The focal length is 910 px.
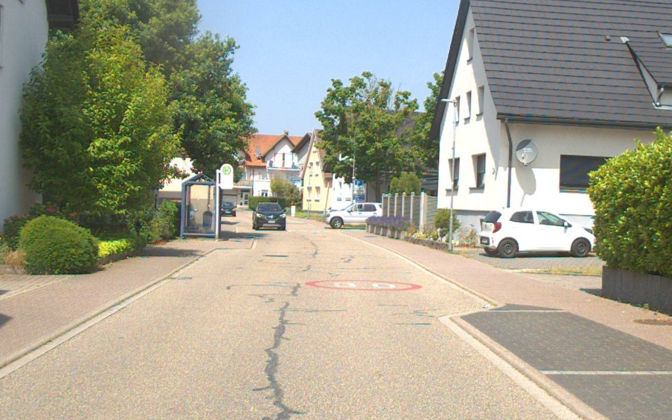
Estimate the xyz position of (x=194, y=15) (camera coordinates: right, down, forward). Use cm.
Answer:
(-618, -813, 4003)

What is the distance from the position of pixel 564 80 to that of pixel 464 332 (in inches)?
880

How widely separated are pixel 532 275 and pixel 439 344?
11.6 metres

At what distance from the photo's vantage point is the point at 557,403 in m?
7.49

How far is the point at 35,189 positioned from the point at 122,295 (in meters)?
9.28

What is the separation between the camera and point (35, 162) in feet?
76.1

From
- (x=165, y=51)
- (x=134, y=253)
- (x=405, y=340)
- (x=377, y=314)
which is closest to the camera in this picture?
(x=405, y=340)

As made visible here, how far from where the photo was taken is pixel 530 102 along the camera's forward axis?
3107 cm

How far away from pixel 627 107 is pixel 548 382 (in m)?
25.3

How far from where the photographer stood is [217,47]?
1606 inches

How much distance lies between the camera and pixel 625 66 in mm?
33232

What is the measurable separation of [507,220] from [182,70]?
16.1 meters

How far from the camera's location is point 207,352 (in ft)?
32.0

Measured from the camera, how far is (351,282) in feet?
62.1

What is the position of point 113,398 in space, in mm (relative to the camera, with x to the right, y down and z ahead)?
(-1786, 1441, 7332)

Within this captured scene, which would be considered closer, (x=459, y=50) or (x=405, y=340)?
(x=405, y=340)

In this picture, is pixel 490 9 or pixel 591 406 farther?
pixel 490 9

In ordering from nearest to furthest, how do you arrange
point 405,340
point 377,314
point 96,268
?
point 405,340
point 377,314
point 96,268

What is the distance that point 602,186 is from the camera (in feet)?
54.0

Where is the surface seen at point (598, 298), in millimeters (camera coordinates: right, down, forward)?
(4619, 1485, 16122)

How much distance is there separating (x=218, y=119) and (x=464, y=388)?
102 ft

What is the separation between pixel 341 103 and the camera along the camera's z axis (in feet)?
218

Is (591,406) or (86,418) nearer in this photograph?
(86,418)
